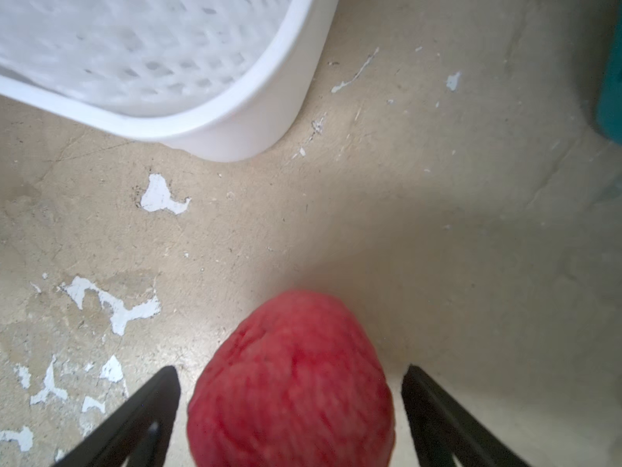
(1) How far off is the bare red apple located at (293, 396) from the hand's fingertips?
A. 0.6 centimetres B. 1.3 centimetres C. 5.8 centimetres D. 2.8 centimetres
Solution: D
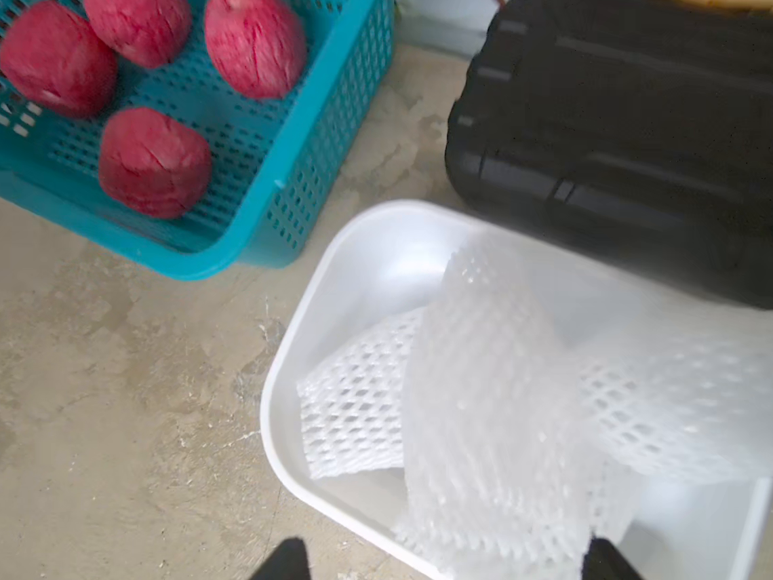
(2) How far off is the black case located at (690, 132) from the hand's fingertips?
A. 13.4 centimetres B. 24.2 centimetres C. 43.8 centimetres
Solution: B
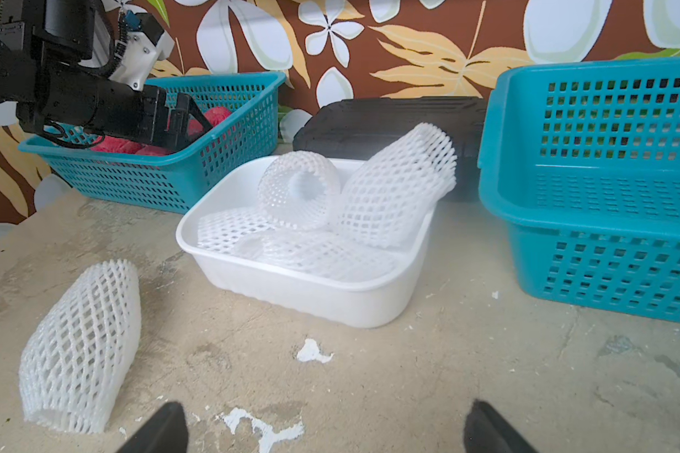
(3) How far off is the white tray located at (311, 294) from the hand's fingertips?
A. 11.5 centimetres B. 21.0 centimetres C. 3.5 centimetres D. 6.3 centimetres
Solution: B
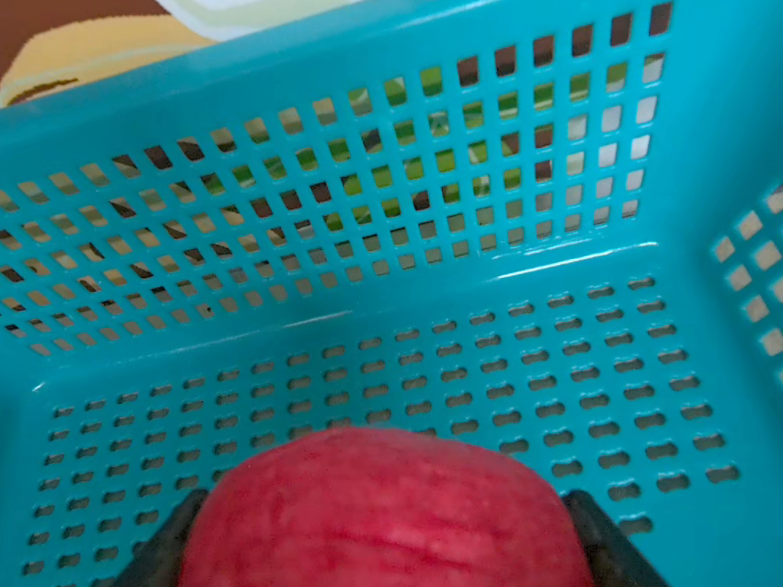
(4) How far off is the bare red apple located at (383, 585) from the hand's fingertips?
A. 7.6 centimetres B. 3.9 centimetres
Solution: B
